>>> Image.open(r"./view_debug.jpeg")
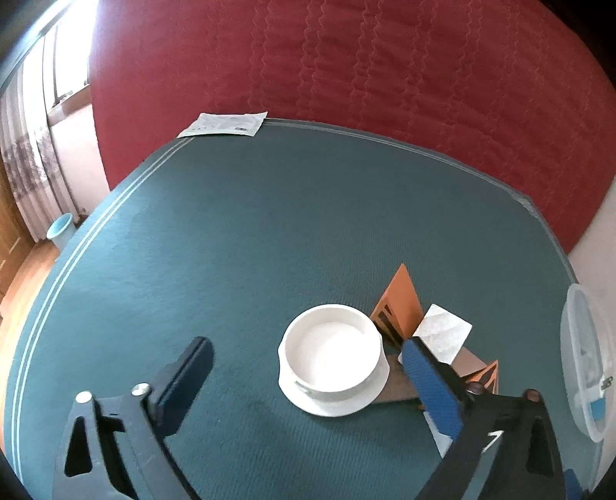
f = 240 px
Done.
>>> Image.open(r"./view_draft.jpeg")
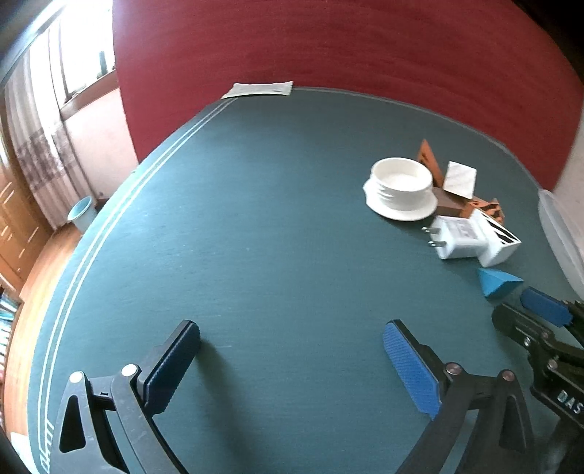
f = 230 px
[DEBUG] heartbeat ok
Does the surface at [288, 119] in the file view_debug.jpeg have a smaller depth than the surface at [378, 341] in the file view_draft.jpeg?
No
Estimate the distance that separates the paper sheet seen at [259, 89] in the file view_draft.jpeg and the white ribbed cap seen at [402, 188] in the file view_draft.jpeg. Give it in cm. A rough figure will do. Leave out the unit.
42
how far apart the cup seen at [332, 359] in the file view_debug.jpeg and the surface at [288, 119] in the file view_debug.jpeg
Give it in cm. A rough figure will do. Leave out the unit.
43
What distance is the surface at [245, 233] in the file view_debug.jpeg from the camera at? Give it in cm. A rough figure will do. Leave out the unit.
20
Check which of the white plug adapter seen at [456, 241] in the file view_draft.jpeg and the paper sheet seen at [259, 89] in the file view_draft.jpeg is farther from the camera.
paper sheet
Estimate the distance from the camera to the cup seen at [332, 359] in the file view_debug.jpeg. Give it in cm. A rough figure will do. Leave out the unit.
11
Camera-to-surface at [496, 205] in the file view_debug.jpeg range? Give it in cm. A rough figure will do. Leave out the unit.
29
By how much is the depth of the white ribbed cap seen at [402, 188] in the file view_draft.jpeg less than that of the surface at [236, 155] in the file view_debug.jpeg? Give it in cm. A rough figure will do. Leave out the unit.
13
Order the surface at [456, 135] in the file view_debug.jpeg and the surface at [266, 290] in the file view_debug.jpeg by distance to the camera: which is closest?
surface at [266, 290] in the file view_debug.jpeg
